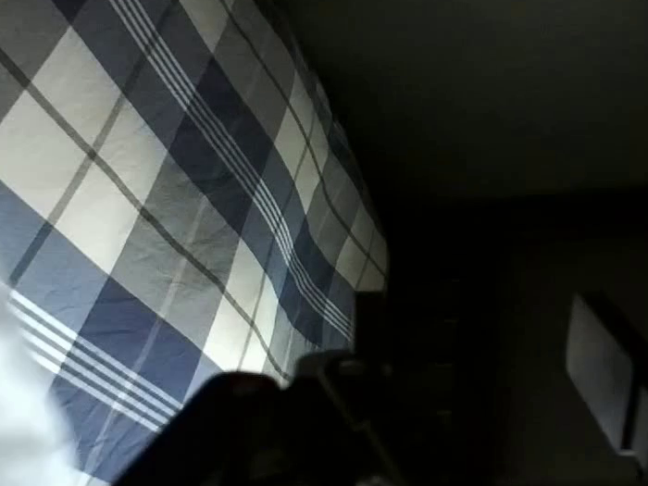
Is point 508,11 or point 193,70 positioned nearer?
point 193,70

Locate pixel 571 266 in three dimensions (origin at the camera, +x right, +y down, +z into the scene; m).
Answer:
(0.523, 0.049, 1.413)

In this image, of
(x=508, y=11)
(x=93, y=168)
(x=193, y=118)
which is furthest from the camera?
(x=508, y=11)

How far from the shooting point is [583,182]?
56.02 inches

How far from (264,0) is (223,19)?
14.9cm

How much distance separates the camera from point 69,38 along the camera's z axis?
2.159 feet

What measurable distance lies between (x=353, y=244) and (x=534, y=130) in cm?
41.8

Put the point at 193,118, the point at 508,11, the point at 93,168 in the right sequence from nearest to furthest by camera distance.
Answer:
the point at 93,168 < the point at 193,118 < the point at 508,11

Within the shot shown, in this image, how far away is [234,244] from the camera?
914 millimetres

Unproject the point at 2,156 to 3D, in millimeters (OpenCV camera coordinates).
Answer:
(-267, -71, 580)

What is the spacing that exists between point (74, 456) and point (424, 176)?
39.05 inches

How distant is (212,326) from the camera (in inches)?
33.32

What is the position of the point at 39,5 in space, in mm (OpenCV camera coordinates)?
(-254, -213, 628)

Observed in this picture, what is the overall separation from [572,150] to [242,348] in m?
0.82

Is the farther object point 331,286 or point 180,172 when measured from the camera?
point 331,286

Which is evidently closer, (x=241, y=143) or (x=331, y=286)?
(x=241, y=143)

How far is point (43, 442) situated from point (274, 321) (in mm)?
440

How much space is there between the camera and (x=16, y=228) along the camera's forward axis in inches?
23.22

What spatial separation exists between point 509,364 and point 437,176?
421 millimetres

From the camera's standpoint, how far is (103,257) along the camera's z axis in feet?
2.24

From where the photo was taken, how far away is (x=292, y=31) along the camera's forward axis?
1180 mm

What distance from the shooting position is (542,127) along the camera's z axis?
4.292ft

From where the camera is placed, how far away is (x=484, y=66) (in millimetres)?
1204
